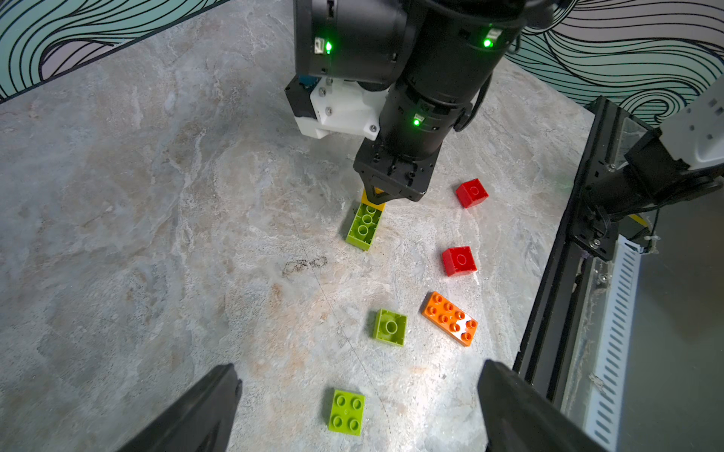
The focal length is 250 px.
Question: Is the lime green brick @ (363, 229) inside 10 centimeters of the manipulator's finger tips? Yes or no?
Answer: No

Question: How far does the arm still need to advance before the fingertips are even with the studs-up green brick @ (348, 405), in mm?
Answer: 93

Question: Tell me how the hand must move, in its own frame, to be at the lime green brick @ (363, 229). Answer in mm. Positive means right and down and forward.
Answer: [8, 62, 234]

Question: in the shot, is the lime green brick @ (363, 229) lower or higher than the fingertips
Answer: Higher

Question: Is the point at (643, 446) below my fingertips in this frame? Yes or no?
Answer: Yes

